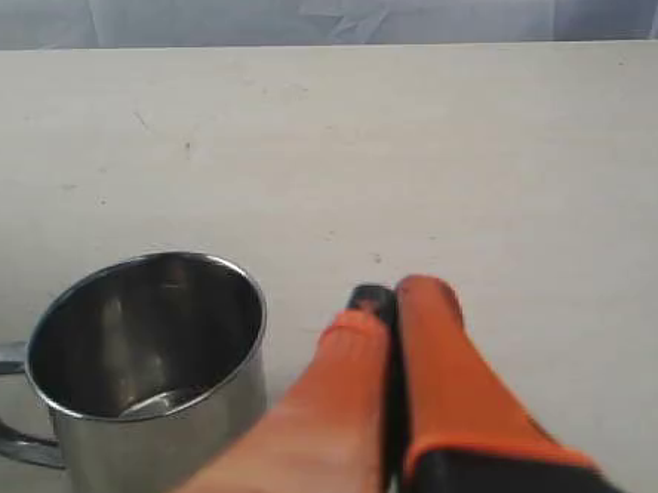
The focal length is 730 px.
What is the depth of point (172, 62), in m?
0.667
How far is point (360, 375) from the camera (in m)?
0.085
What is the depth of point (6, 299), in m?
0.398
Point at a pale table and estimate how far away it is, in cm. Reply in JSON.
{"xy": [553, 157], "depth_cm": 54.0}
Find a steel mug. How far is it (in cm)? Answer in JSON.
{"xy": [137, 373], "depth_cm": 32.2}
